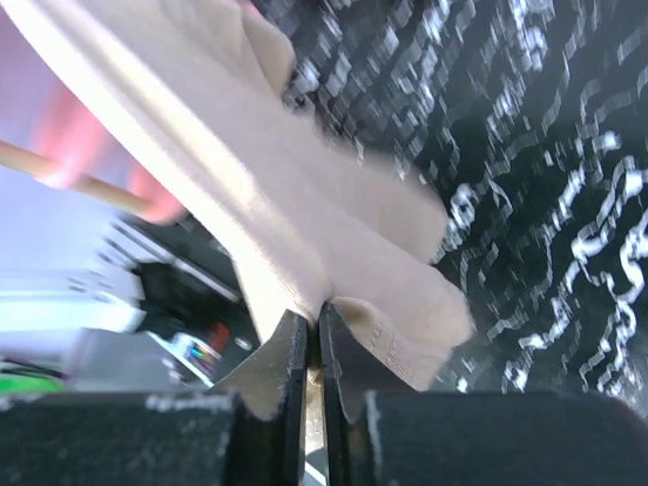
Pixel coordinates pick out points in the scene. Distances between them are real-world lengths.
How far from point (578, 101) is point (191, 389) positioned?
1.970 ft

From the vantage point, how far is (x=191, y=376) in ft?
2.145

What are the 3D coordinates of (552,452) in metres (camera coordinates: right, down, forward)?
(0.016, 0.014, 0.031)

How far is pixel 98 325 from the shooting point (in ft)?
1.681

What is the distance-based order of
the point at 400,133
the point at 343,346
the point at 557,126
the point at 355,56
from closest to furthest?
the point at 343,346
the point at 557,126
the point at 400,133
the point at 355,56

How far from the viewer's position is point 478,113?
53.2 centimetres

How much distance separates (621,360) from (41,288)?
559 millimetres

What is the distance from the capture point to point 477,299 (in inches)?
18.94

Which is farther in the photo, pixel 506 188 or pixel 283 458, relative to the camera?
pixel 506 188

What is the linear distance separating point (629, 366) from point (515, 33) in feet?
1.241

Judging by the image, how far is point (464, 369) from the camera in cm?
47.1

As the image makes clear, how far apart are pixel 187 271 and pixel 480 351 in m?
0.449

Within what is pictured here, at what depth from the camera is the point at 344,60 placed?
65.7 cm

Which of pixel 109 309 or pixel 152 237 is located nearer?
pixel 109 309

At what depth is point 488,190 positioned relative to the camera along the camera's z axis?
504mm

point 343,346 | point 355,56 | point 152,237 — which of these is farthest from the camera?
point 152,237

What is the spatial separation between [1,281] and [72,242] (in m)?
0.370

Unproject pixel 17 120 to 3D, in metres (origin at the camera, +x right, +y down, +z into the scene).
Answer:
(-0.398, -0.159, 0.589)

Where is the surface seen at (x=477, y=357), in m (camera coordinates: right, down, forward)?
(0.156, 0.117, 0.467)

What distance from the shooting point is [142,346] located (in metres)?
0.725

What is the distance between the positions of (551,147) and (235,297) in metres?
0.440

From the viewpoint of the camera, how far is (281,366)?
9.1 cm

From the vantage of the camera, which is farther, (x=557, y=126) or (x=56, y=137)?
(x=56, y=137)
